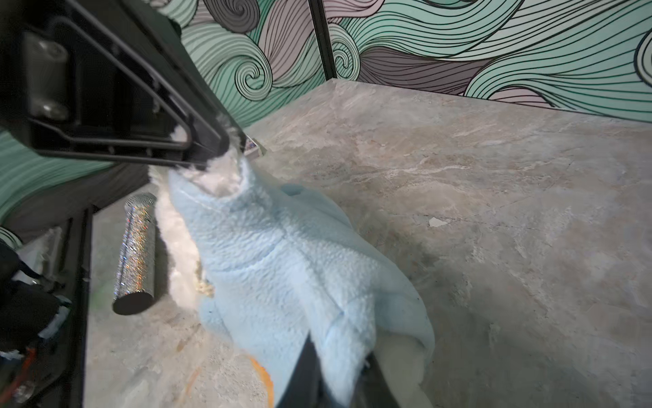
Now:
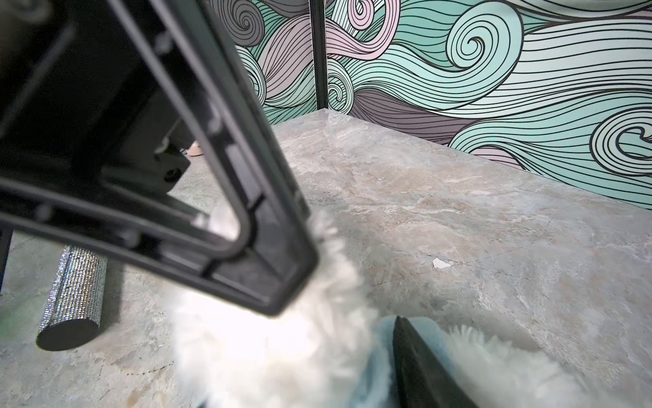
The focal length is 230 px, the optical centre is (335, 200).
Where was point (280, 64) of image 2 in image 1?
[281, 41]
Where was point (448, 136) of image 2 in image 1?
[463, 83]
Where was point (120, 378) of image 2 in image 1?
[171, 333]
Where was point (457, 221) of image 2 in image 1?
[460, 177]
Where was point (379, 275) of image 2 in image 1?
[375, 239]
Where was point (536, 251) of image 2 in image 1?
[546, 199]
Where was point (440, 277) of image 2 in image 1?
[435, 236]
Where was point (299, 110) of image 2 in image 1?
[307, 85]
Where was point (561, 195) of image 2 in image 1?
[592, 131]
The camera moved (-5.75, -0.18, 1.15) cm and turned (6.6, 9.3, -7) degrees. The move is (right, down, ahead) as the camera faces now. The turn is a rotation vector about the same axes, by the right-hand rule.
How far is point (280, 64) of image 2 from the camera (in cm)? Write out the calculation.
Same point in image 1: (281, 41)
Lens distortion: small, but non-square pixels can throw off triangulation
Depth: about 66.7 cm
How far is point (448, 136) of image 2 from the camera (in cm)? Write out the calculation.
Same point in image 1: (463, 83)
Lens distortion: small, but non-square pixels can throw off triangulation
Depth: about 56.2 cm
